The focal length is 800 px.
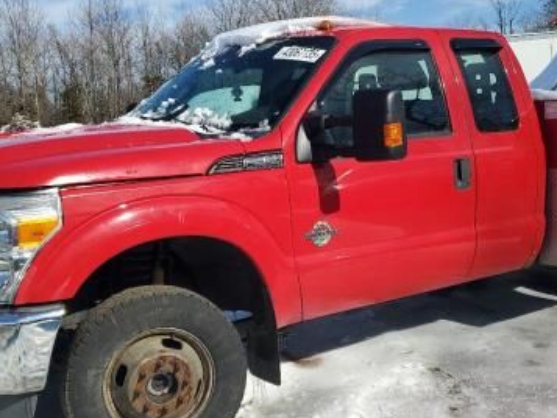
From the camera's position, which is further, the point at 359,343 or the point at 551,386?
the point at 359,343

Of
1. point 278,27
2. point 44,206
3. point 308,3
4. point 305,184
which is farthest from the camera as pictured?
point 308,3

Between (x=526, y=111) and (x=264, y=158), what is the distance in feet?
6.59

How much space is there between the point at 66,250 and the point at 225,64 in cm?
177

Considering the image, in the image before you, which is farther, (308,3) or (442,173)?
(308,3)

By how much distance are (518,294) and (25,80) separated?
42.9m

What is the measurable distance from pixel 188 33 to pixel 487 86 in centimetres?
3581

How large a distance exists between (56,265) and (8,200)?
327mm

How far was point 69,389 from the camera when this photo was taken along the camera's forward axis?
347 cm

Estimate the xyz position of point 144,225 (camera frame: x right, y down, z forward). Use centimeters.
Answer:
(-58, 7, 350)

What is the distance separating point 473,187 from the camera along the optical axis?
4.62 m

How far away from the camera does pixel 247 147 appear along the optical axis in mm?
3829

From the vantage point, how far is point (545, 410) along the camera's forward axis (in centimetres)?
408

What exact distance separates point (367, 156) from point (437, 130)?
2.91ft

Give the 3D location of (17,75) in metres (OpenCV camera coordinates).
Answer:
(-14.62, -7.47, 46.19)

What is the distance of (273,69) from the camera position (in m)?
4.37

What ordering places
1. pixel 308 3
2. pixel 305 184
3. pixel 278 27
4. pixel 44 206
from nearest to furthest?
pixel 44 206 < pixel 305 184 < pixel 278 27 < pixel 308 3

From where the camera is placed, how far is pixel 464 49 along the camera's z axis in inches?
190

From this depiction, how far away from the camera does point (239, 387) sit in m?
3.79

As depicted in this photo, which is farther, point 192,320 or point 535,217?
point 535,217

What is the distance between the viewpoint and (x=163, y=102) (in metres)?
4.88

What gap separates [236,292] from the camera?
4.26 meters

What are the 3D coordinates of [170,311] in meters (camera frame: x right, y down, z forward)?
(-0.49, 0.46, 3.62)
